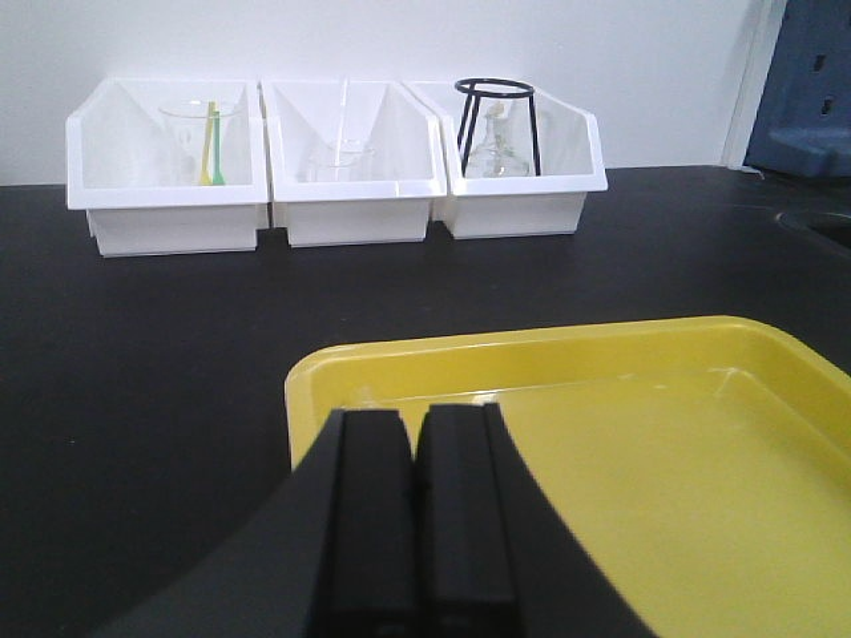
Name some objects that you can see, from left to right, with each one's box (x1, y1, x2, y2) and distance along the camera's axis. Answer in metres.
white plastic bin: [66, 78, 269, 257]; 0.655 m
clear glass beaker: [160, 100, 239, 186]; 0.632 m
yellow stirring rod: [199, 101, 215, 186]; 0.669 m
white plastic bin: [262, 81, 447, 246]; 0.589 m
yellow tray: [286, 318, 851, 638]; 0.376 m
white plastic bin: [406, 81, 608, 239]; 0.647 m
clear glass flask: [465, 101, 529, 178]; 0.709 m

